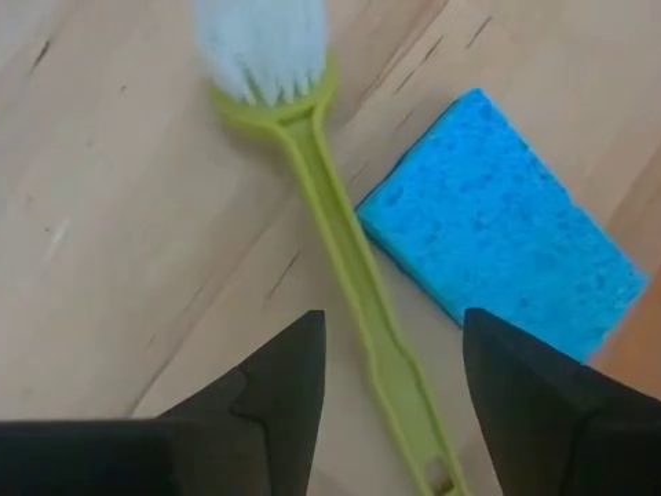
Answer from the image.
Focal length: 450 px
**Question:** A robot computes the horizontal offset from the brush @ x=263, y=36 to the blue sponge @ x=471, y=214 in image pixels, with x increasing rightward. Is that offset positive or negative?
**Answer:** positive

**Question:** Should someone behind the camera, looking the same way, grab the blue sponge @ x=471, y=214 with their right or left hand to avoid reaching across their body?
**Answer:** right

